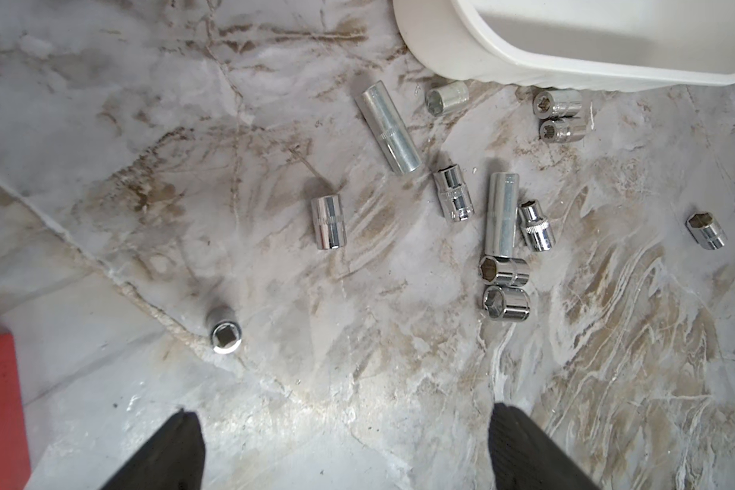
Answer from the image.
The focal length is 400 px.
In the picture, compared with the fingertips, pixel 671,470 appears lower.
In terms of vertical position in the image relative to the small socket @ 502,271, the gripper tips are further down.
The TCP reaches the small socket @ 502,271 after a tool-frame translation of 9.1 cm to the right, 5.1 cm down and 13.0 cm forward.
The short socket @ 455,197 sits 15.2 cm from the gripper's fingertips.
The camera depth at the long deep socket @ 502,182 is 24.1 cm.
